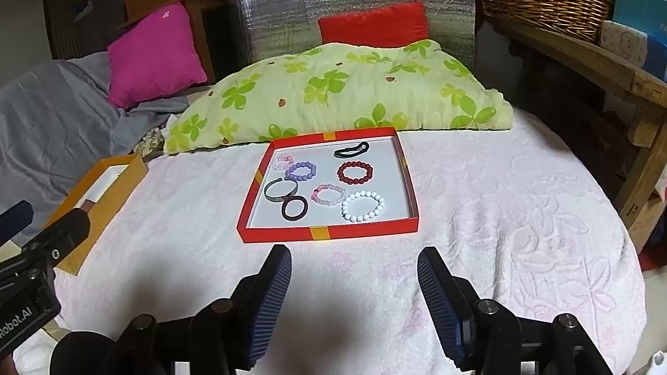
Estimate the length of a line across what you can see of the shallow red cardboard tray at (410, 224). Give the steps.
Physical size: about 28.1 cm
Edges: (248, 192), (410, 178)
Apparent size = sqrt((410 - 248)^2 + (192 - 178)^2) = 163 px
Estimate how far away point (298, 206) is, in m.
0.46
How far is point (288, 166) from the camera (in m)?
0.55
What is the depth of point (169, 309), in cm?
31.2
